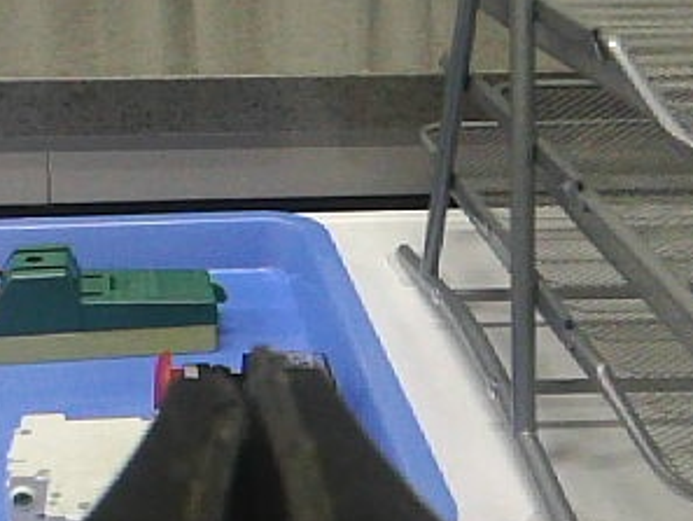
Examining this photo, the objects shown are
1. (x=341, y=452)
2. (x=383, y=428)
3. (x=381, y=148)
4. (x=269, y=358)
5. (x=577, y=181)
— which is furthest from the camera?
(x=381, y=148)

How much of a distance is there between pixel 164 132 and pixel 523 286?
1.098 ft

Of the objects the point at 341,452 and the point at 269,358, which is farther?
the point at 269,358

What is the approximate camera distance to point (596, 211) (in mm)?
422

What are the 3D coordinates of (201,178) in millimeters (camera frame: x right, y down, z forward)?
(-97, -55, 764)

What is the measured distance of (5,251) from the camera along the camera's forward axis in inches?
25.65

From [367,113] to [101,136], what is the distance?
0.177m

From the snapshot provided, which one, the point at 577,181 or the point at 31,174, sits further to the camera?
the point at 31,174

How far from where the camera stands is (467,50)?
0.583m

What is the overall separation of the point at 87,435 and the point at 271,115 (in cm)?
35.5

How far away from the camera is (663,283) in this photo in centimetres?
37.3

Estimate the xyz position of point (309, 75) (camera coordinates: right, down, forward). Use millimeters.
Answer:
(-24, -121, 748)

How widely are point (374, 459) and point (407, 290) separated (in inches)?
22.62

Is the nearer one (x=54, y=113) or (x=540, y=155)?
(x=540, y=155)

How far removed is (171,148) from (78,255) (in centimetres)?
12.1

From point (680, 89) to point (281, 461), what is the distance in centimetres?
39.4

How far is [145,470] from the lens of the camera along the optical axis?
0.097 metres

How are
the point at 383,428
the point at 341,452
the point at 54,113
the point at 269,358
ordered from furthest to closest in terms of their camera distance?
1. the point at 54,113
2. the point at 383,428
3. the point at 269,358
4. the point at 341,452

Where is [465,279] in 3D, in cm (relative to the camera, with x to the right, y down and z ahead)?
(6.8, 1.0, 66.6)

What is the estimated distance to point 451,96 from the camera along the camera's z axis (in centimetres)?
59.8

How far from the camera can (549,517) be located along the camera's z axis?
0.465 meters

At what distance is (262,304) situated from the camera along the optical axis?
2.103 ft

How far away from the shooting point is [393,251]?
28.49 inches
